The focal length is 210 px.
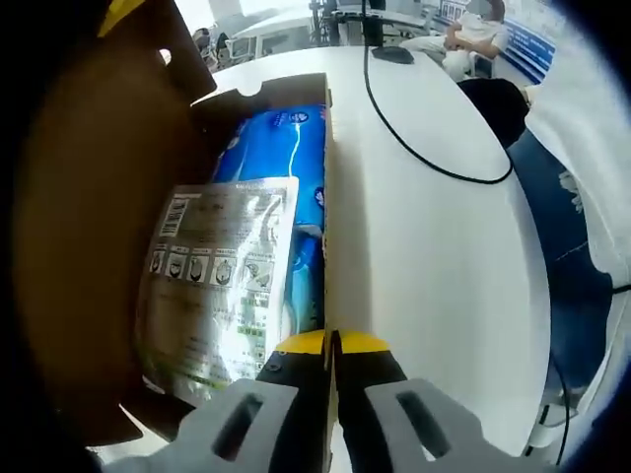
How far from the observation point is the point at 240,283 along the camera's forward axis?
0.356 ft

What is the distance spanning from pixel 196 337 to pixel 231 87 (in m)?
0.503

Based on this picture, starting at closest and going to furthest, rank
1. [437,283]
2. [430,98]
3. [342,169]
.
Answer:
[437,283]
[342,169]
[430,98]

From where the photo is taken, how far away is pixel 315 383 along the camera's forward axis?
0.210ft

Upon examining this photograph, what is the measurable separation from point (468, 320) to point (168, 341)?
9.15 inches

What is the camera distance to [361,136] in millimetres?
228

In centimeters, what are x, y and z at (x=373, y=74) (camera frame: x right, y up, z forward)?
(8.8, 31.9, 30.0)

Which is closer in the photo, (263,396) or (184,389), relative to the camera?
(263,396)

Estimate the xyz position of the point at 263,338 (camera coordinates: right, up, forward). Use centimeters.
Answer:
(-3.4, -5.2, 9.7)

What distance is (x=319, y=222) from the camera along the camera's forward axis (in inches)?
5.06

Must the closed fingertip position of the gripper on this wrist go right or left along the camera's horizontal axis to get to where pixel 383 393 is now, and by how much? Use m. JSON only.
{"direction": "right", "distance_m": 0.021}

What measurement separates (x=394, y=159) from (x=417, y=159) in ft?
0.091

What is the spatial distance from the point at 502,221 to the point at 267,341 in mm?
248

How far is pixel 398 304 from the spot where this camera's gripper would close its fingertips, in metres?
0.068

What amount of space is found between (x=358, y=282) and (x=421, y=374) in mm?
97

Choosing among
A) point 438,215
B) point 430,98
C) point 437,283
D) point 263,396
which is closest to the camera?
point 263,396

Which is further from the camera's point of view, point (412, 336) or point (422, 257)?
point (422, 257)

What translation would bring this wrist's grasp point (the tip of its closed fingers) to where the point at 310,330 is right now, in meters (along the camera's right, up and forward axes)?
(-0.007, -0.001, -0.014)

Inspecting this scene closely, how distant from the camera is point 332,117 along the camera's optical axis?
0.814ft

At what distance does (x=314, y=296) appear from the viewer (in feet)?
0.383

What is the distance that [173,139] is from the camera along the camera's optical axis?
0.142 meters

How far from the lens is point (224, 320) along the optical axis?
0.101m

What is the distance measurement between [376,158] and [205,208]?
17.7cm

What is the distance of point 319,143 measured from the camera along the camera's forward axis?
0.148 m

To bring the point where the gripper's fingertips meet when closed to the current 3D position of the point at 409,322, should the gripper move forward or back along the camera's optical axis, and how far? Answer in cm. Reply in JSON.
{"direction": "forward", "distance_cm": 2.4}

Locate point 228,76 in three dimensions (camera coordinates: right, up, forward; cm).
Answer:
(-27.4, 45.1, 39.1)
